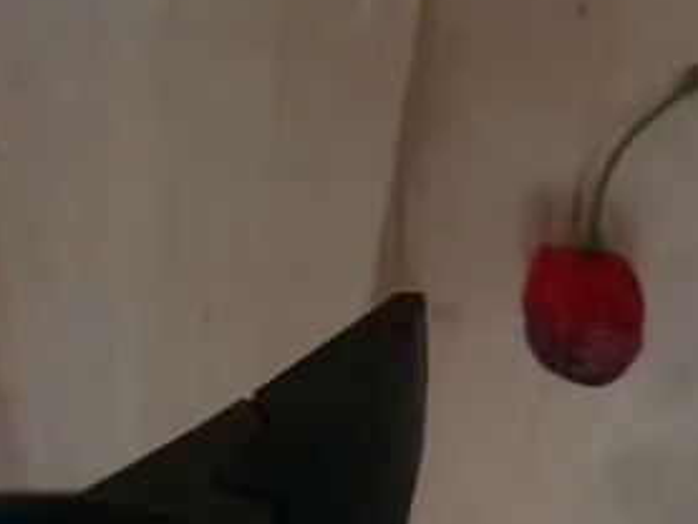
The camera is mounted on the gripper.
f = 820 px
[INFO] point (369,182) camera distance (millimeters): 140
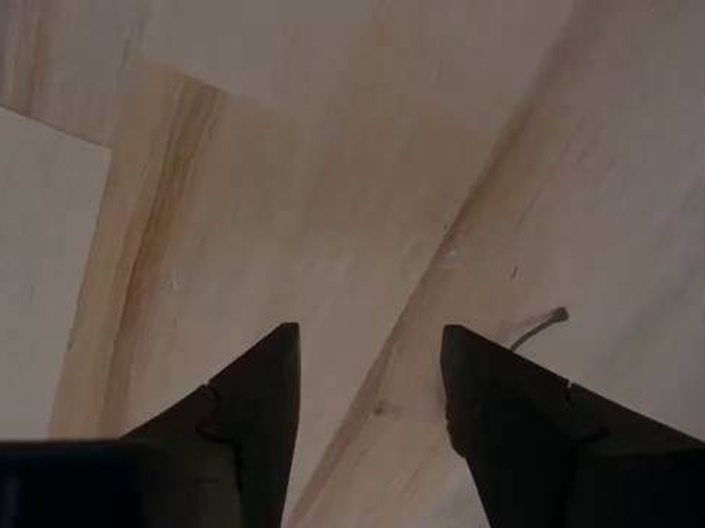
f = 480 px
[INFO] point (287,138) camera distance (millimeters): 124
